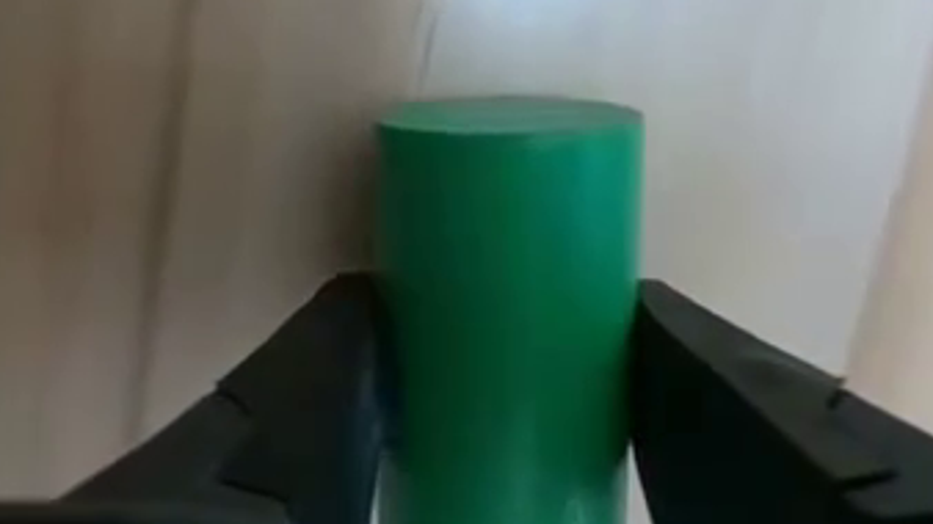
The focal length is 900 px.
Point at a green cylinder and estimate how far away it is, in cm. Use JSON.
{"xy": [509, 172], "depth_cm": 8.6}
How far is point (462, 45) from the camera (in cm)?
10.8
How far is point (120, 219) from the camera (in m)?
0.107
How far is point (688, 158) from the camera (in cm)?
11.5
